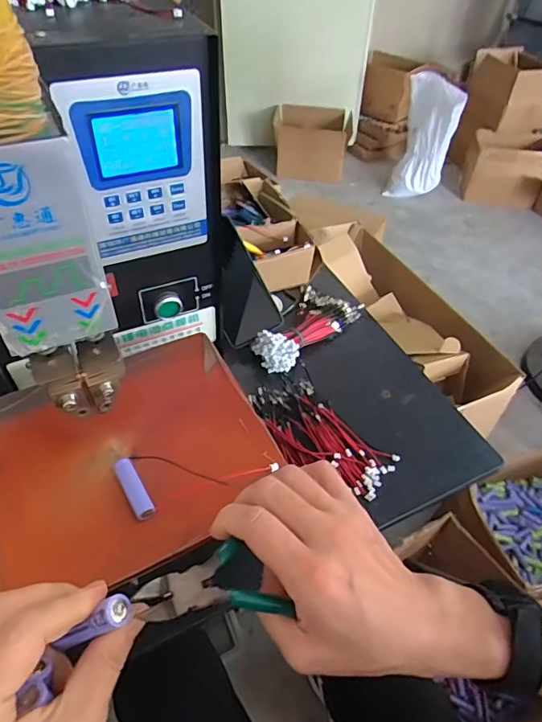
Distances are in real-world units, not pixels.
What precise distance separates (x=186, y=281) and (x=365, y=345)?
0.296 m

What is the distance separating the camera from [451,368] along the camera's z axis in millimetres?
1113

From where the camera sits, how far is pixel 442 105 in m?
2.507

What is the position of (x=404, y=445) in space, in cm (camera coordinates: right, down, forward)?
(16.1, 10.1, 56.8)

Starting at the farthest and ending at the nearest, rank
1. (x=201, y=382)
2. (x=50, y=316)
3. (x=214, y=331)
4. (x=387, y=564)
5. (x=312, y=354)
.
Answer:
(x=312, y=354) → (x=214, y=331) → (x=201, y=382) → (x=50, y=316) → (x=387, y=564)

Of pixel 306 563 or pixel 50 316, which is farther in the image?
pixel 50 316

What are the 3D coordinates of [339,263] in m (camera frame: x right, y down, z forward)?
(0.211, -0.299, 1.444)

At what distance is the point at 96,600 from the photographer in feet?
0.719

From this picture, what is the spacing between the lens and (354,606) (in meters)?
0.231

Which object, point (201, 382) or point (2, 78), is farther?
point (201, 382)

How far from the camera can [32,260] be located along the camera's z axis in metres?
0.262

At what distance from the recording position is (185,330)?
0.539 meters

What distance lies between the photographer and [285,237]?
0.735 metres

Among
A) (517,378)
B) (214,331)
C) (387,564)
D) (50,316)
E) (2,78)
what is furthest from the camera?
(517,378)

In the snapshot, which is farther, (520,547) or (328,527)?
(520,547)

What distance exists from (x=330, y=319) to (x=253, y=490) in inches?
17.45

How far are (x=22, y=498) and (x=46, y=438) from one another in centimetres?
5.3

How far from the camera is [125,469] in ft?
1.206

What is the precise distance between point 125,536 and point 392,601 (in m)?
0.201

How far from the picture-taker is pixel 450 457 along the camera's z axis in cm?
54.3

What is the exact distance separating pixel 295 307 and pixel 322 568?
1.679 ft

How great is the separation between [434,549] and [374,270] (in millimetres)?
781

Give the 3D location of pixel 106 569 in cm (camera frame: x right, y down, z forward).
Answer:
(-11.7, 14.8, 33.5)
